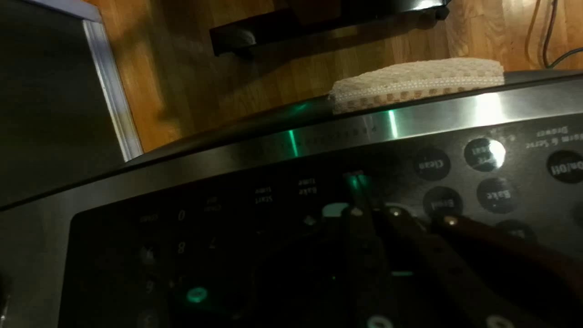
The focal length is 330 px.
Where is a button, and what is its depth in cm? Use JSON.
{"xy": [484, 151], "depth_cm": 17.1}
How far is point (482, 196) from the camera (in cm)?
16.4
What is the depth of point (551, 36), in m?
0.918
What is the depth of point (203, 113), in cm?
111.2
